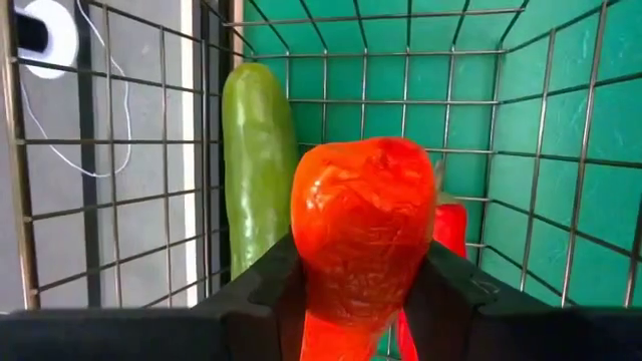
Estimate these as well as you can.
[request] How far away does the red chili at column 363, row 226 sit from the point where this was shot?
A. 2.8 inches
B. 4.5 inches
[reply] A. 2.8 inches
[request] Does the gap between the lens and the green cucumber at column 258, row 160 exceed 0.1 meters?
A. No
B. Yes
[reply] B. Yes
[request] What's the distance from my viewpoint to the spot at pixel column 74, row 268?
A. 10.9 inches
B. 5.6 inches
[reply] A. 10.9 inches
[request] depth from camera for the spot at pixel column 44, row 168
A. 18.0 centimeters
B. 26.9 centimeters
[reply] B. 26.9 centimeters
